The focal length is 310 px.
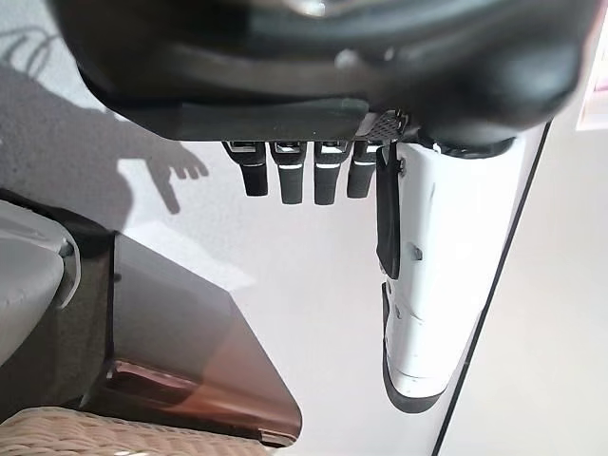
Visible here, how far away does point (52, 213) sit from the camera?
52.3 cm

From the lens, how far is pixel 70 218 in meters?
0.54
